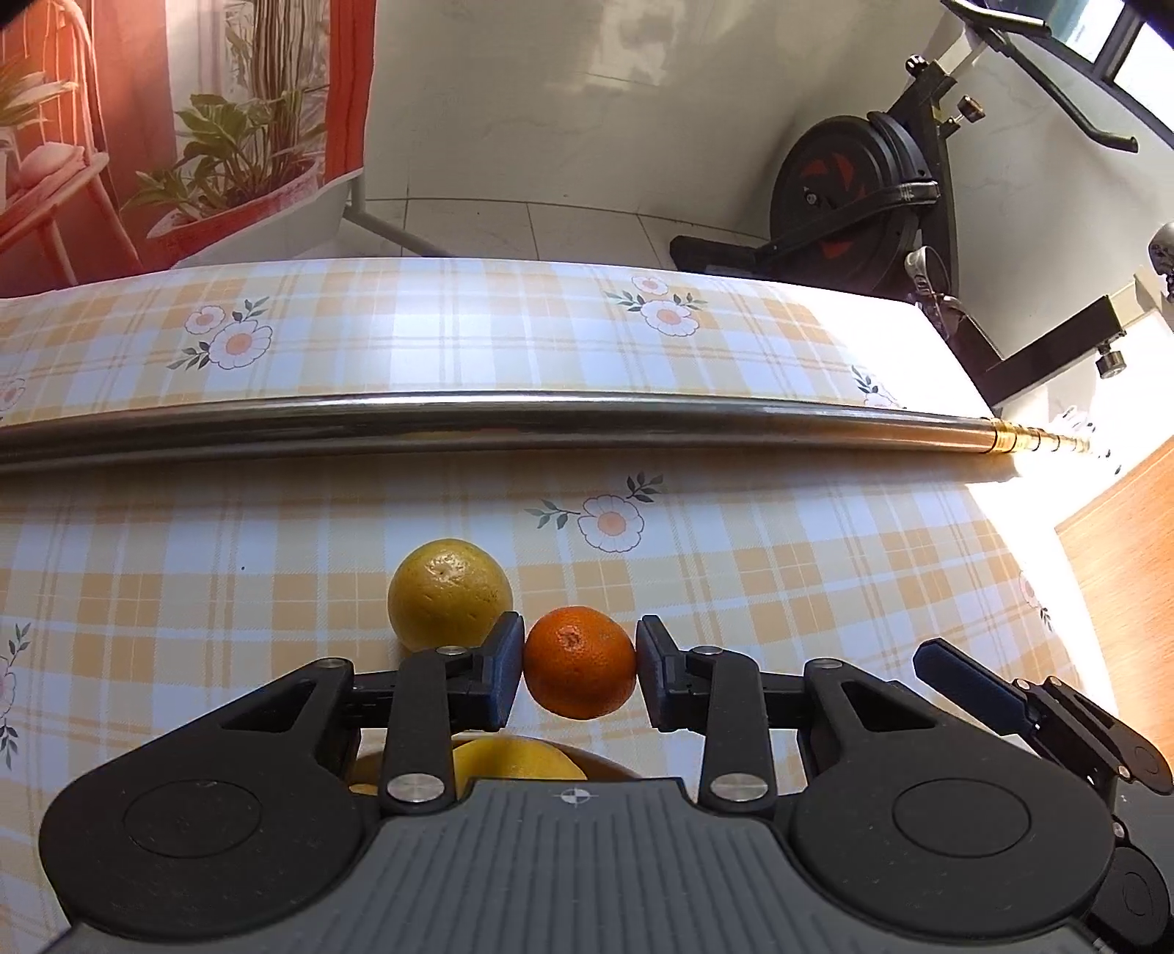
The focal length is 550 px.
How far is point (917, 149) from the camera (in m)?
0.746
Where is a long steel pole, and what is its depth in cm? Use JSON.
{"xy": [513, 418], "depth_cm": 24.3}
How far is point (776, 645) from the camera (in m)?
0.240
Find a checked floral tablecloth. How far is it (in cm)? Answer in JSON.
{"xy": [807, 573], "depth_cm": 26.4}
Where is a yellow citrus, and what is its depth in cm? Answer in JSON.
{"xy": [450, 595], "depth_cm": 17.7}
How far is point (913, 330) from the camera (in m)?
0.442
